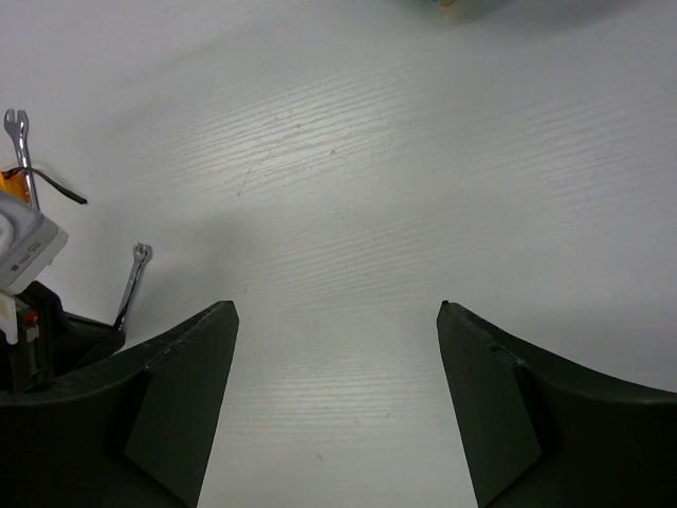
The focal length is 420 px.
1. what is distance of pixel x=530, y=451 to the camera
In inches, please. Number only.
3.0
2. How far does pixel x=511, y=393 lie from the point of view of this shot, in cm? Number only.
8.4
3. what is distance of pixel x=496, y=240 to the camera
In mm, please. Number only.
236
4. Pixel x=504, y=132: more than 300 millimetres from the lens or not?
no
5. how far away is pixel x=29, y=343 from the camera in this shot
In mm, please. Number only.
237
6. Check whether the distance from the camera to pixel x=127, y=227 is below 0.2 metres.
no
